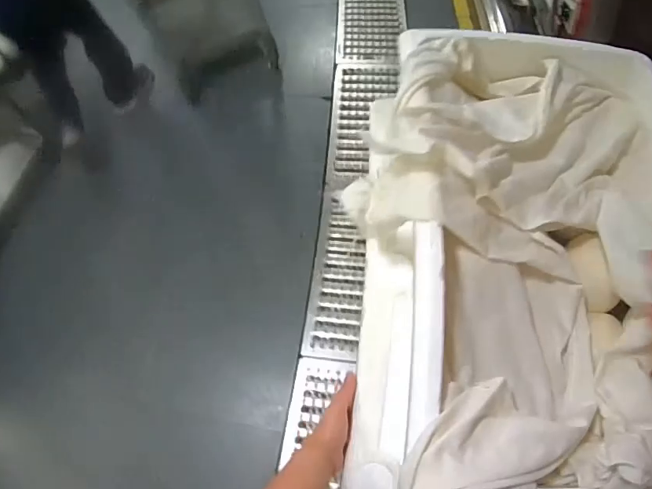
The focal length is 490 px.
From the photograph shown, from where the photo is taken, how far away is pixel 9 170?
1627mm

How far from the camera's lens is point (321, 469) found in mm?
496

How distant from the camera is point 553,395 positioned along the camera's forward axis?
1.352 ft

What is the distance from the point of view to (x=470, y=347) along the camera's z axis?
42.3cm

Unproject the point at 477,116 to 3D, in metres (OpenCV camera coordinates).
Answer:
(0.165, -0.138, 0.485)

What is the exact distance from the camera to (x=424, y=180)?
442mm

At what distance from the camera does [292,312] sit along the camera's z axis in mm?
1429

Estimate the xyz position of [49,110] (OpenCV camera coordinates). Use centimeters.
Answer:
(-104.9, -58.4, 165.5)

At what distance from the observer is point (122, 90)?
67.32 inches

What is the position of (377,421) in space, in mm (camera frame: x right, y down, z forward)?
(66, 202, 542)

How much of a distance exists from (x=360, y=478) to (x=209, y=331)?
949 millimetres

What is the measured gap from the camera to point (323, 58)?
1803 millimetres

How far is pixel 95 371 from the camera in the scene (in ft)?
4.352
